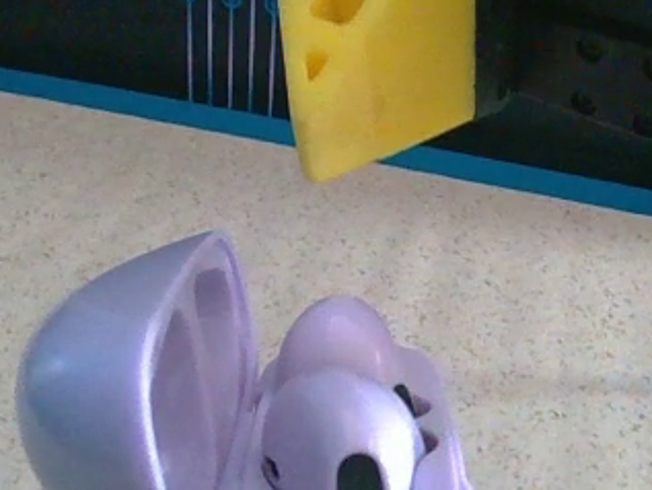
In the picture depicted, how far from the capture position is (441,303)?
0.483 meters

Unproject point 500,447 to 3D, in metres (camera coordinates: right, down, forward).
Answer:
(0.086, 0.100, 0.388)

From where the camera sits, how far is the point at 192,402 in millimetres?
72

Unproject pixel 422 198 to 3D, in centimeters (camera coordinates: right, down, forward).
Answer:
(7.1, -3.3, 58.6)

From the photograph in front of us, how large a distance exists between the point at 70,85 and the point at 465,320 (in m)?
0.447

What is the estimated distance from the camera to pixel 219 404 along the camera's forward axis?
0.255 ft

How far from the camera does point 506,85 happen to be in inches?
7.78

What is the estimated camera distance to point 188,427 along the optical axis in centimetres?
6.9

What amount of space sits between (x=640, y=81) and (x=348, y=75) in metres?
0.073

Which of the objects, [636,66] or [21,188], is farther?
[21,188]

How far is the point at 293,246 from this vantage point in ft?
1.717

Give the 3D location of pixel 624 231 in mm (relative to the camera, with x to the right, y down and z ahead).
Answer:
(213, -9, 566)

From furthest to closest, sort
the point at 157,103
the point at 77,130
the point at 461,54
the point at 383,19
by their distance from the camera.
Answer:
1. the point at 157,103
2. the point at 77,130
3. the point at 461,54
4. the point at 383,19

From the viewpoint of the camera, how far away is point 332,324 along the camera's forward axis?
8.3 cm

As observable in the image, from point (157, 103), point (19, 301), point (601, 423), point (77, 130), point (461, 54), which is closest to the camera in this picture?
point (461, 54)

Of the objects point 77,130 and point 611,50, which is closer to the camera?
point 611,50

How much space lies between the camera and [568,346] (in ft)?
1.493

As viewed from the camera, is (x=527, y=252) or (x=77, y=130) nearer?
(x=527, y=252)

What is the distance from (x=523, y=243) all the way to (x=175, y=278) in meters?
0.495

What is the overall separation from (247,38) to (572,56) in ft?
1.698

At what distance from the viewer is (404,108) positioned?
0.529 feet

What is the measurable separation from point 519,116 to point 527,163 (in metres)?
0.042

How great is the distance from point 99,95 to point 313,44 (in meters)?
0.616
